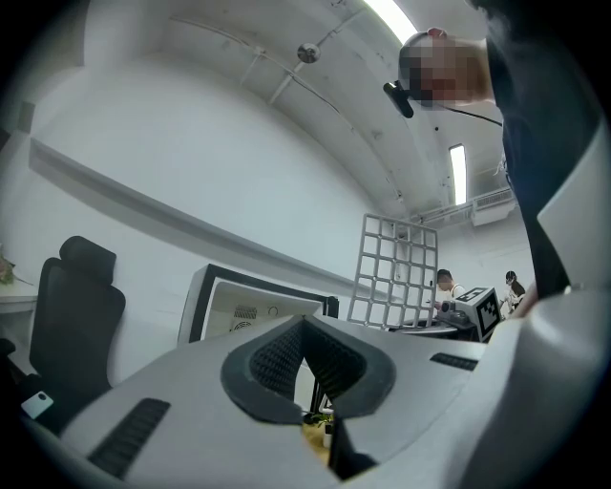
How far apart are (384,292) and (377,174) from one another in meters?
1.730

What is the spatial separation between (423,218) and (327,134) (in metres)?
2.295

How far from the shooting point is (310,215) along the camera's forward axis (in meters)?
1.200

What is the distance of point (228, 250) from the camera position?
80.3 centimetres

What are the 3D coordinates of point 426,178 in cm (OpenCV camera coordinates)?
(198.2, -106.6, 181.4)

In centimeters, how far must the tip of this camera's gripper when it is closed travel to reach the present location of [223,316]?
42.7

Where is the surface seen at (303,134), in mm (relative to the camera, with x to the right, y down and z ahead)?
(-14, -1292, 1463)

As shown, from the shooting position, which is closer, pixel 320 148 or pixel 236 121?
pixel 236 121

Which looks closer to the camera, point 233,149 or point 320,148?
point 233,149

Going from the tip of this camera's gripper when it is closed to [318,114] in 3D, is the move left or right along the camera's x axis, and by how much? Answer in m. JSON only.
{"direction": "right", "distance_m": 0.152}

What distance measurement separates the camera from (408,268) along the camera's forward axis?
207 mm

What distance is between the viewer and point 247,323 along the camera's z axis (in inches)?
17.60

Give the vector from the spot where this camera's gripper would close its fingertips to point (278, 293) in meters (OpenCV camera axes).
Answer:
(-0.072, 0.070, 0.230)

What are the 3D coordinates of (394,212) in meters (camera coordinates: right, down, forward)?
(1.747, -0.602, 2.491)

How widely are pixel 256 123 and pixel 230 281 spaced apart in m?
1.409

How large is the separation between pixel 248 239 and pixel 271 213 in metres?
0.252

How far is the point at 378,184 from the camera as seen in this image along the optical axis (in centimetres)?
204.1

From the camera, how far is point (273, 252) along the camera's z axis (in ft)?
3.041

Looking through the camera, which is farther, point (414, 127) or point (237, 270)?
point (414, 127)

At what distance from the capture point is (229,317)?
40.7 centimetres

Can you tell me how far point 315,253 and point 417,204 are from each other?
2.577 m

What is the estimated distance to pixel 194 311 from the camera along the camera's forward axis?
0.705ft

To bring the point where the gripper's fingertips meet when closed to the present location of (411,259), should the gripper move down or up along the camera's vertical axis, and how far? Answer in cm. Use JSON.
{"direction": "up", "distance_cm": 2.7}

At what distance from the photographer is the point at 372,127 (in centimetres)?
143.1

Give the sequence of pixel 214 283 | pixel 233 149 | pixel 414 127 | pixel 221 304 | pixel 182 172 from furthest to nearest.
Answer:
pixel 414 127 > pixel 233 149 > pixel 182 172 > pixel 221 304 > pixel 214 283

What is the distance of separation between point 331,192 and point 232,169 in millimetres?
1030

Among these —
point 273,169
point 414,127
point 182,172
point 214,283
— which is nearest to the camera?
point 214,283
